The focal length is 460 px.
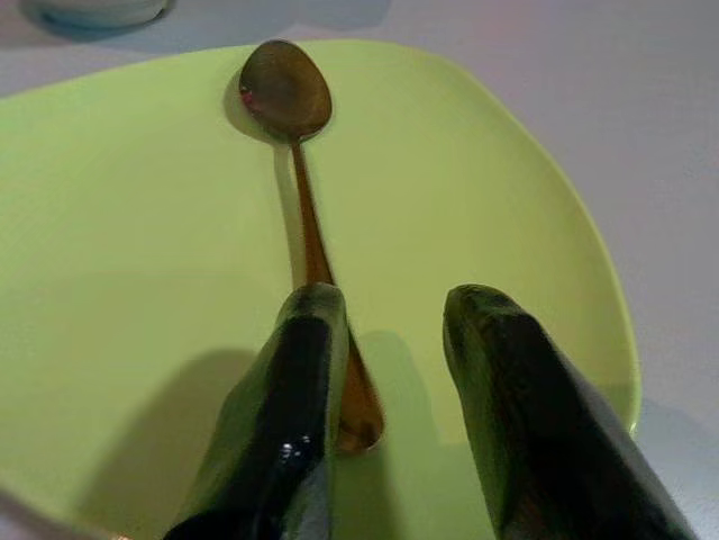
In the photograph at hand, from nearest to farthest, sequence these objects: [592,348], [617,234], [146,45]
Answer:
1. [592,348]
2. [617,234]
3. [146,45]

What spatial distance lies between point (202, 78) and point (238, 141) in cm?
3.6

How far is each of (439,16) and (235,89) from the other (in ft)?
0.48

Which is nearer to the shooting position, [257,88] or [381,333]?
[381,333]

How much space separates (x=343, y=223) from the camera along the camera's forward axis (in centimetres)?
14.8

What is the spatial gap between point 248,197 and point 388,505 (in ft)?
0.34

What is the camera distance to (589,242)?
0.486 feet

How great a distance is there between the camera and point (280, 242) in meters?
0.15

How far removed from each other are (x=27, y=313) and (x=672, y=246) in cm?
19.3

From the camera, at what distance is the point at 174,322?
12.4 cm

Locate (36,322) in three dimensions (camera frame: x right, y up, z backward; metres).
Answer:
(-0.079, -0.014, -0.111)

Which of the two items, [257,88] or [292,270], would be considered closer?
[292,270]

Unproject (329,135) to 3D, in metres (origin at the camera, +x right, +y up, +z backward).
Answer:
(-0.011, 0.049, -0.171)

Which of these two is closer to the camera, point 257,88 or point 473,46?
point 257,88

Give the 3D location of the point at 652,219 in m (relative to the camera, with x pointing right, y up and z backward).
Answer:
(0.104, 0.016, -0.161)

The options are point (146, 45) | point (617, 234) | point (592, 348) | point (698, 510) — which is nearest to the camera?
point (698, 510)

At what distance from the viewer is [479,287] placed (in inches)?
3.84

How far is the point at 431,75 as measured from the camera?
198 mm

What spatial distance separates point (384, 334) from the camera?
0.417 ft

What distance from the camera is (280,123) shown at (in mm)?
171

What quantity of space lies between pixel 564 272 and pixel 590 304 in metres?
0.01

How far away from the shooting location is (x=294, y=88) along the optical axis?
17.9 centimetres
